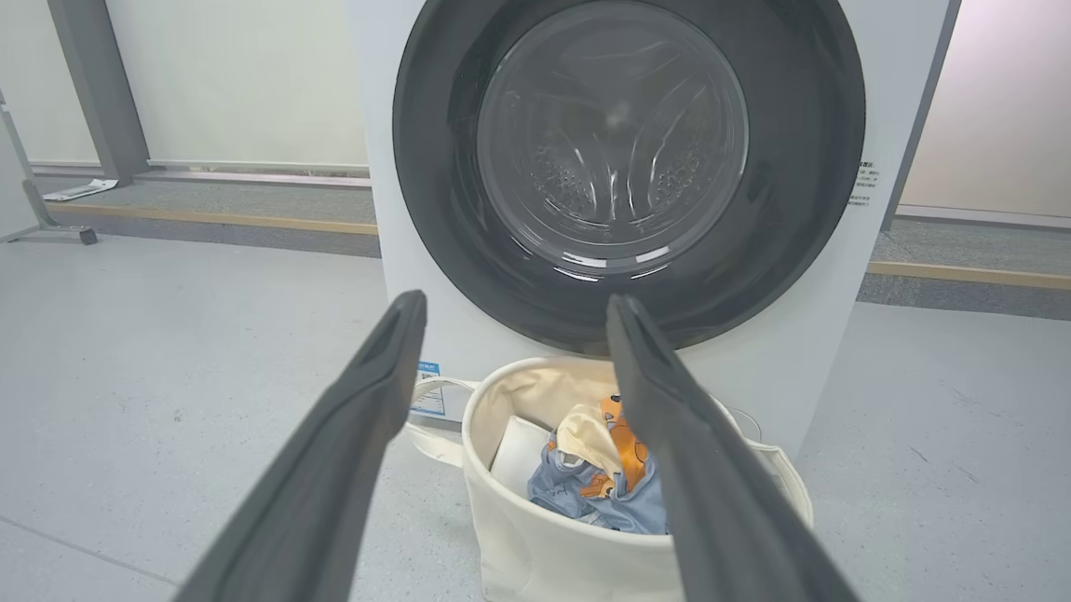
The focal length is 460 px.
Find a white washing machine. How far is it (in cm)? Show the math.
Location: (643, 88)
Edge pixels: (373, 192), (889, 192)
Span in pixels = 889 - 373 = 516 px
True span ≈ 61.3 cm
Distance = focal length · true span / span in pixels = 460 · 61.3 / 516 = 54.6 cm
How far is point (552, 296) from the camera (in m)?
0.597
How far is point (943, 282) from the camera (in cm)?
112.8
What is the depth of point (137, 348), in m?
1.030
